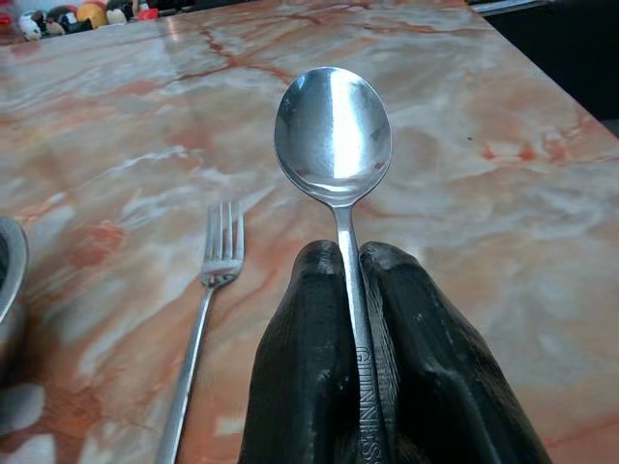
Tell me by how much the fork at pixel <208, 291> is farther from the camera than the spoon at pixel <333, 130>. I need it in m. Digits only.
0.066
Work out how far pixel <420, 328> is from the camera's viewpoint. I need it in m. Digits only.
0.064
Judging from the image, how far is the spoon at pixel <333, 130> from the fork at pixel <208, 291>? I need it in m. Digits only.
0.110
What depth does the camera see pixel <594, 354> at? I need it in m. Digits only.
0.147
